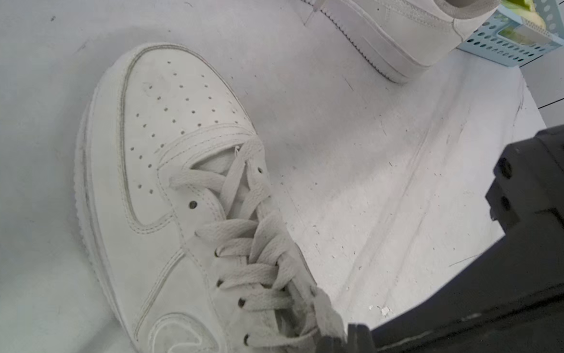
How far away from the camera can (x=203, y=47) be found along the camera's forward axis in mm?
251

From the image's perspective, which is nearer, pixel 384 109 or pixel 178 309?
pixel 178 309

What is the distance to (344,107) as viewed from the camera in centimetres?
30.2

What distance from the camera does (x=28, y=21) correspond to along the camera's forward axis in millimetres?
207

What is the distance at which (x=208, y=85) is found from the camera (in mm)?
187

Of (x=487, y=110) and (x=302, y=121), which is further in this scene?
(x=487, y=110)

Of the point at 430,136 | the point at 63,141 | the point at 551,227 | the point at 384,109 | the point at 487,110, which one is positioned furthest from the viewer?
the point at 487,110

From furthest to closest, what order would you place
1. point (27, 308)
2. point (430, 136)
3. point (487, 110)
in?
1. point (487, 110)
2. point (430, 136)
3. point (27, 308)

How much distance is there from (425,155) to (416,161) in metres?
0.02

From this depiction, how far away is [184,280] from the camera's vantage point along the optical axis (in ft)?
0.49

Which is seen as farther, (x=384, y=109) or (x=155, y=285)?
(x=384, y=109)

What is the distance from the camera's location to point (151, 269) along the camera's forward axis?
0.16 m

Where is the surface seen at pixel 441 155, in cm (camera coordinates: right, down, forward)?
(18.6, -2.2, 35.2)

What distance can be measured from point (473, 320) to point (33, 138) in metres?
0.23

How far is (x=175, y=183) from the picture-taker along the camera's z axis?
159 millimetres

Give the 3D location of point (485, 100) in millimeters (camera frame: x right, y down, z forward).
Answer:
(288, -100, 418)

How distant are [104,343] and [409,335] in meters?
0.17

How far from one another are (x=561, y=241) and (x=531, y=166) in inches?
1.01

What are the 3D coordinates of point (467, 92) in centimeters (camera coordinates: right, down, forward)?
(25.3, -10.7, 40.4)

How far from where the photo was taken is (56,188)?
19.7 cm

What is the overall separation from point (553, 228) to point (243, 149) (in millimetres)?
130

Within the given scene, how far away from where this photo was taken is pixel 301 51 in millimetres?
293

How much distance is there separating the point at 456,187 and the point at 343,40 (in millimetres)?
201
